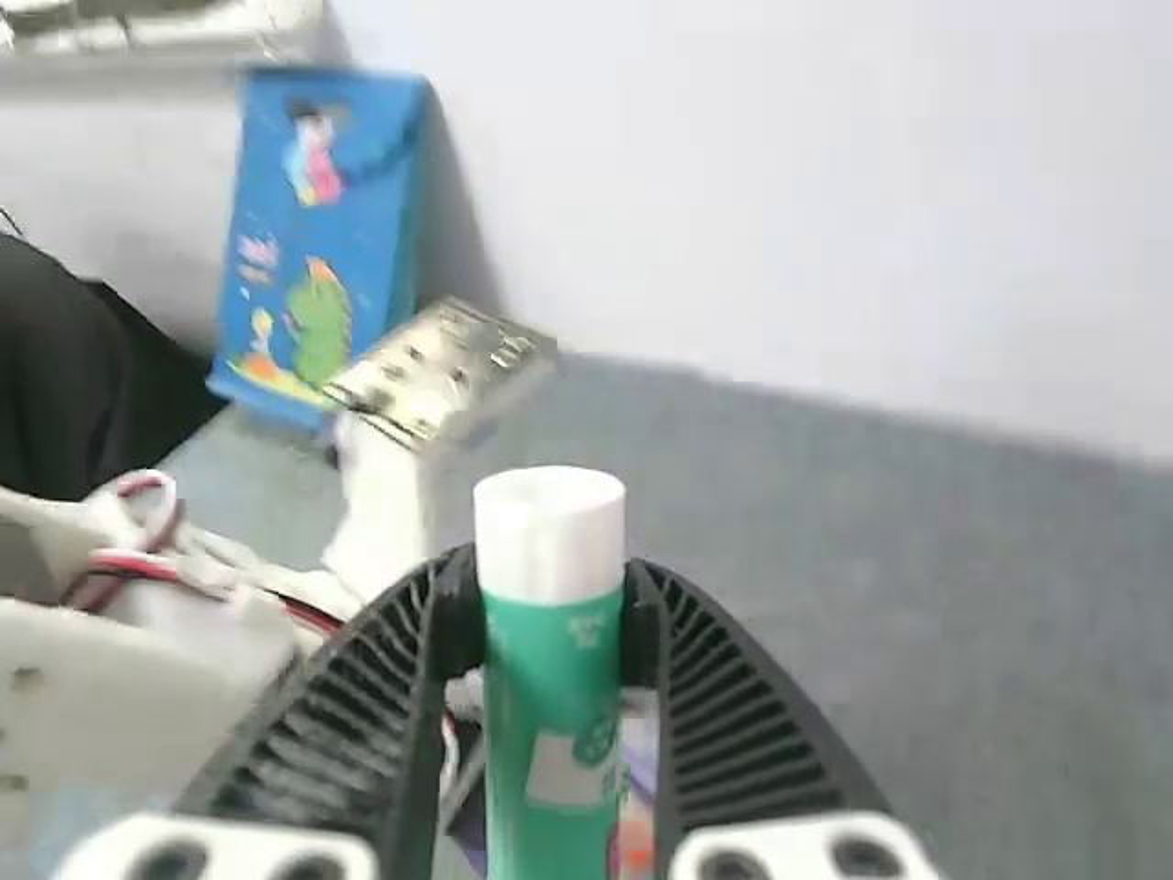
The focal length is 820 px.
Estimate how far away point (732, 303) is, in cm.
58.0
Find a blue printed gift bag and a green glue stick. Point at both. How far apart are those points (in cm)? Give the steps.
Blue printed gift bag: at (323, 239), depth ≈ 64.9 cm
Green glue stick: at (550, 681), depth ≈ 11.7 cm
Difference in the image plane ≈ 28.6 cm
Depth difference = 64.9 - 11.7 = 53.2 cm
Straight-line distance = sqrt(difference in the image plane^2 + depth difference^2) = sqrt(28.6^2 + 53.2^2) = 60.4 cm
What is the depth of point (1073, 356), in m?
0.484
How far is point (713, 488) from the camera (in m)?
0.539
